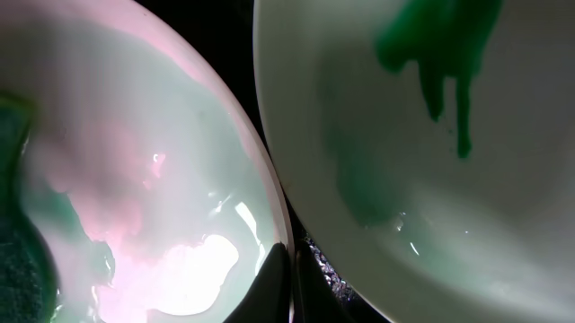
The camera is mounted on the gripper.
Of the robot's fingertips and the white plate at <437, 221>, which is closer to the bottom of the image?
The robot's fingertips.
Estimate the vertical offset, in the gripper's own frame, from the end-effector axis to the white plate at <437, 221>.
0.015 m up.
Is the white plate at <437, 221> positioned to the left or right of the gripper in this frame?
Right.
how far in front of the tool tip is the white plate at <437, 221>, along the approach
Around 0.005 m.
